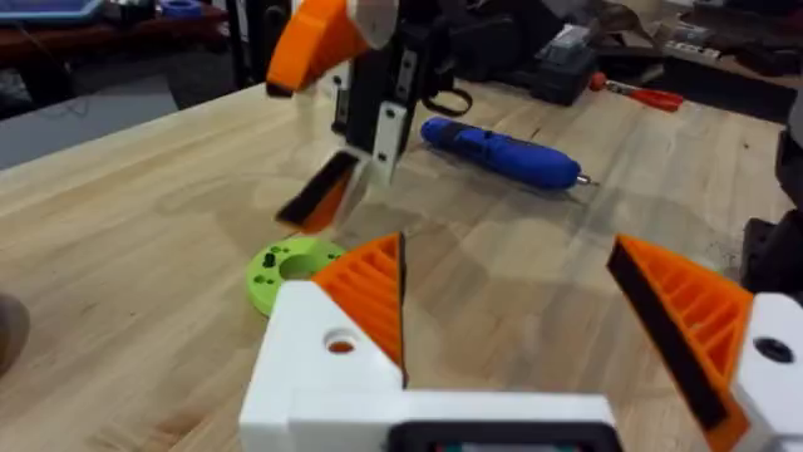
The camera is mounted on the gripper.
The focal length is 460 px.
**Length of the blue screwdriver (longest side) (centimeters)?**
22.4 cm.

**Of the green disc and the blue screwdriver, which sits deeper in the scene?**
The blue screwdriver.

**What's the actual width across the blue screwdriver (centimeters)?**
4.5 cm.

